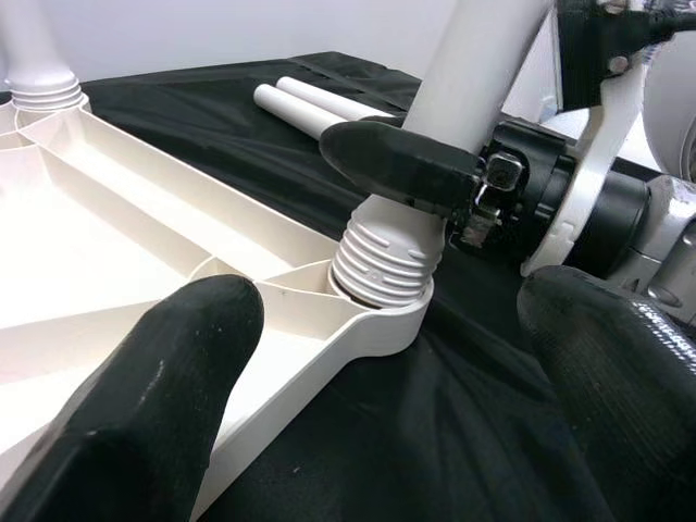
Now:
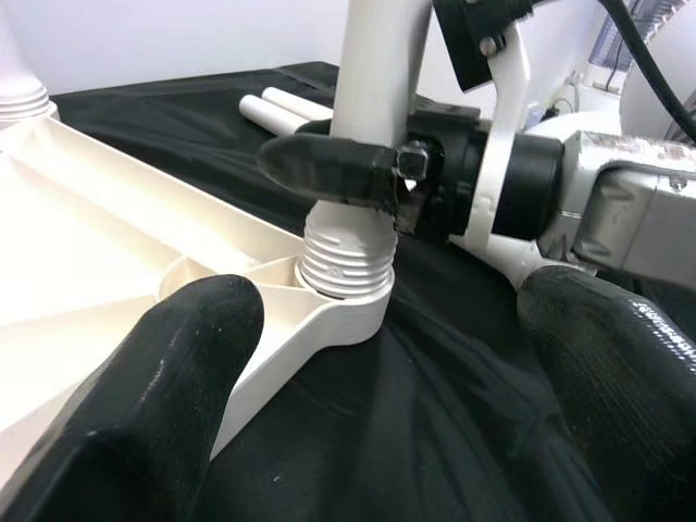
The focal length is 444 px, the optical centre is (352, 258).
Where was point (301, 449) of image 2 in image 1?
[329, 464]
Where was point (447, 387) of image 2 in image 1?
[483, 397]
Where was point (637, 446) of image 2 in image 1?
on the gripper
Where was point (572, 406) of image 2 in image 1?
on the gripper
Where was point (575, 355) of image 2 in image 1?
on the gripper
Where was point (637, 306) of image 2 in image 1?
on the gripper
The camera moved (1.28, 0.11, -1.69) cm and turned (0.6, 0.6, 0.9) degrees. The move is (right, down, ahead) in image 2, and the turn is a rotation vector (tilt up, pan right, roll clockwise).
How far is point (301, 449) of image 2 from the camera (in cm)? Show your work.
In image 1: (329, 464)
Lens distortion: small
Corrected for the turn = (329, 464) rotated by (-0.6, -0.6, -0.9) degrees = (328, 470)
Parallax in x = 328 − 301 = 27 px
Pixels from centre = 328 − 352 = -24 px
Depth = (focal length × move right − pixels from centre × move ahead) ÷ parallax = (444 × 1.28 − (-24) × (-1.69)) ÷ 27 = (568.32 − 40.56) ÷ 27 = 527.76 ÷ 27 = 19.5 cm
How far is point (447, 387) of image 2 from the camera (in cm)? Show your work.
In image 1: (483, 397)
Lens distortion: small
Corrected for the turn = (483, 397) rotated by (-0.6, -0.6, -0.9) degrees = (481, 400)
Parallax in x = 481 − 447 = 34 px
Pixels from centre = 481 − 352 = 129 px
Depth = (focal length × move right − pixels from centre × move ahead) ÷ parallax = (444 × 1.28 − 129 × (-1.69)) ÷ 34 = (568.32 − (-218.01)) ÷ 34 = 786.33 ÷ 34 = 23.1 cm
